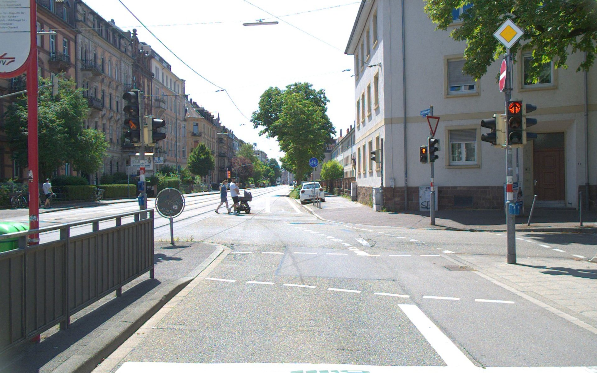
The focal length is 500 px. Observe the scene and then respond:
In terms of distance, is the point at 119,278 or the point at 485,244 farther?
the point at 485,244

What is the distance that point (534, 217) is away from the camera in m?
18.3

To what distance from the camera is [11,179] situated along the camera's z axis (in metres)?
38.7

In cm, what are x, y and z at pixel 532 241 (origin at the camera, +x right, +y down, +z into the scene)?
(578, 139, 1266)

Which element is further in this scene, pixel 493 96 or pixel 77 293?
pixel 493 96

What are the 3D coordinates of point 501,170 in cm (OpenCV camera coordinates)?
(850, -52, 2155)

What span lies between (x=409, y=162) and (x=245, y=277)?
16.0m

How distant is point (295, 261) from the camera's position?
31.7 feet

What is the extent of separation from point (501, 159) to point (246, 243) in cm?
1369

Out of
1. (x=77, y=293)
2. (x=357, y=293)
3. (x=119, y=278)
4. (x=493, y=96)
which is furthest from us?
(x=493, y=96)

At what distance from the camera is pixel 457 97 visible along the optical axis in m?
22.2

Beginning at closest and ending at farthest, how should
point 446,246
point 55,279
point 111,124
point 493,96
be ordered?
1. point 55,279
2. point 446,246
3. point 493,96
4. point 111,124

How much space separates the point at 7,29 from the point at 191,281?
441 cm

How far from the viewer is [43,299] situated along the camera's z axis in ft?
14.3

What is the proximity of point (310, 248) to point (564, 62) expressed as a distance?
1178 centimetres

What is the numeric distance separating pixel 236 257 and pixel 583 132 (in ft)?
53.4

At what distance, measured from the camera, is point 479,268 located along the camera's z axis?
368 inches

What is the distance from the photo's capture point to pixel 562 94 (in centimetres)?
2045

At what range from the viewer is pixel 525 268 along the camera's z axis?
9158 millimetres

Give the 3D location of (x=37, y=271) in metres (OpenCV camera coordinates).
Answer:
(-2.24, 0.71, 4.24)

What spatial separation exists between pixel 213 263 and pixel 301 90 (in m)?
54.3

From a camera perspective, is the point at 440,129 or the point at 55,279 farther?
the point at 440,129

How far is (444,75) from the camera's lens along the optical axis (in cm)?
2241
